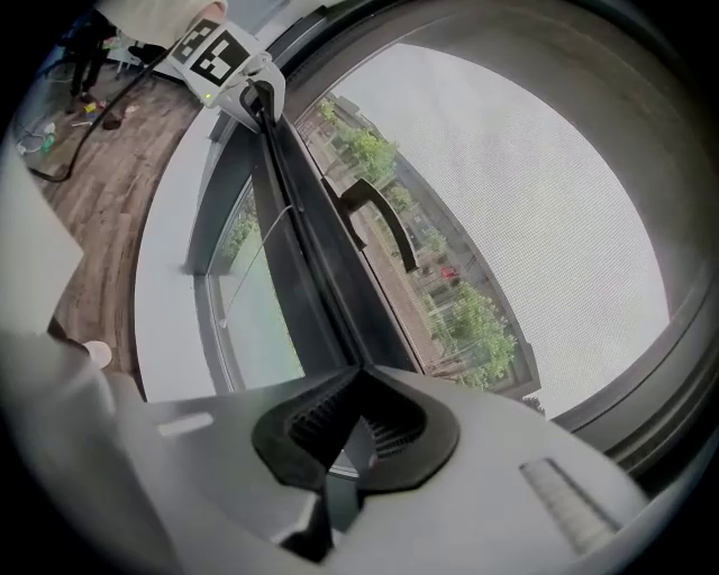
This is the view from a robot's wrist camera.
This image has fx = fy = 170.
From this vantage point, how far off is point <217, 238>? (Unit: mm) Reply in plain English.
Seen from the camera, point <217, 238> lies at a depth of 612 mm.
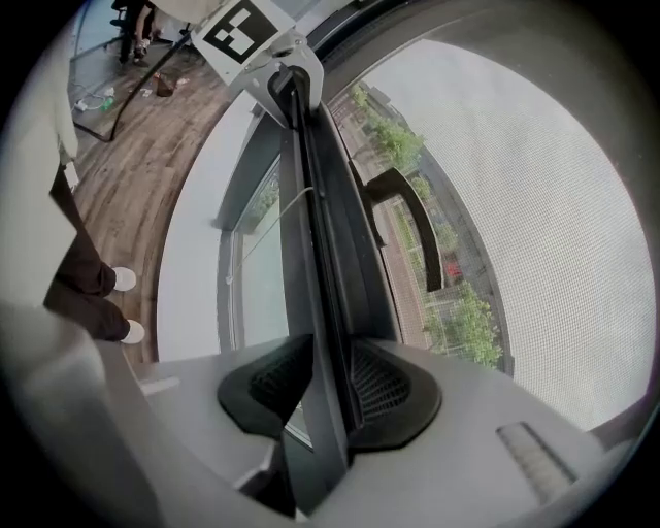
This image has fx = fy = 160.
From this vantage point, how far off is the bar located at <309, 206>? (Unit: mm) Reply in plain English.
Seen from the camera, the bar located at <309, 206> lies at a depth of 144 mm.
